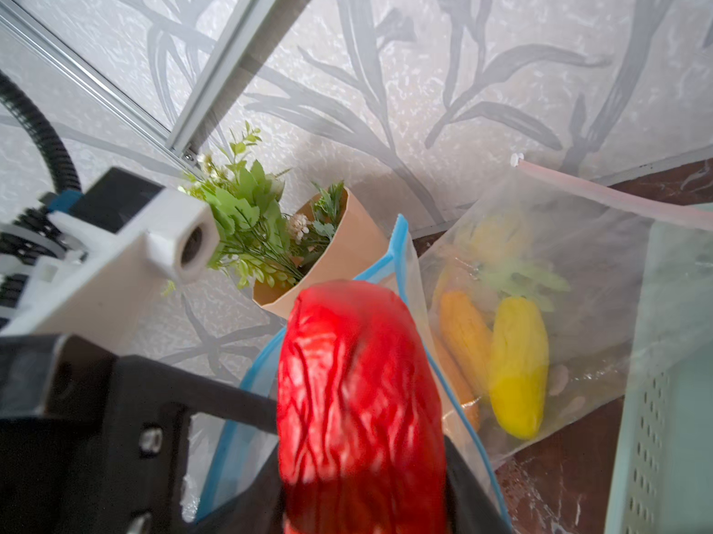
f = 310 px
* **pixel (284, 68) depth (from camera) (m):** 0.44
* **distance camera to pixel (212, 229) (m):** 0.15
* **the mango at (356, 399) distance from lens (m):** 0.07
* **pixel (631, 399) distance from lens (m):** 0.19
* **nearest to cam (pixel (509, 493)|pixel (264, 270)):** pixel (509, 493)
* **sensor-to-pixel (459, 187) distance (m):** 0.49
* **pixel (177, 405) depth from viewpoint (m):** 0.10
